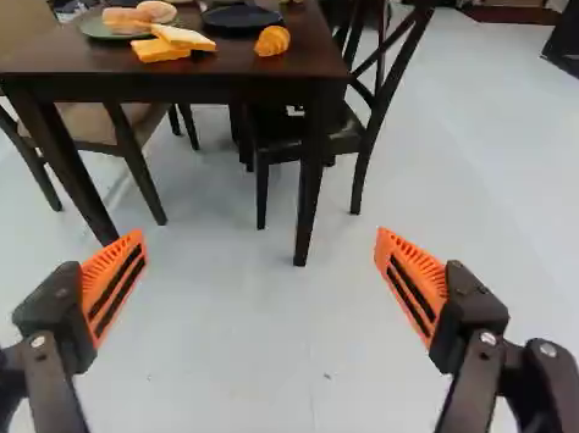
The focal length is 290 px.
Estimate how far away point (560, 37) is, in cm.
244.4
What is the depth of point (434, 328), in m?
0.120
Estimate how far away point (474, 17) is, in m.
3.736
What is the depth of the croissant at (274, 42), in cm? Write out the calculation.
True size ≈ 8.1 cm
Edges: (255, 42), (290, 42)
Size in pixels = 290 - 255 = 35 px
Depth = focal length · true size / size in pixels = 290 · 8.1 / 35 = 67.1 cm
